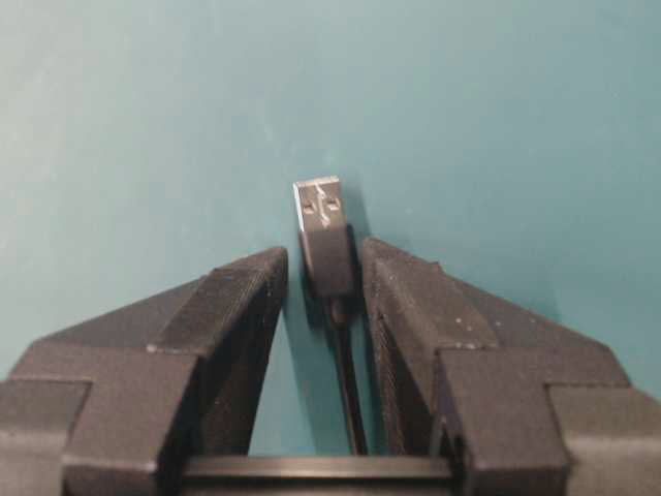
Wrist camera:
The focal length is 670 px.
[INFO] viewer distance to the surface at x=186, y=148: 15 cm
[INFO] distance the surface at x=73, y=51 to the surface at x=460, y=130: 9 cm
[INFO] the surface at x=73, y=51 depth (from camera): 16 cm
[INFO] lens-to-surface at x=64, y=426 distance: 7 cm
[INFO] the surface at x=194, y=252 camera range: 15 cm
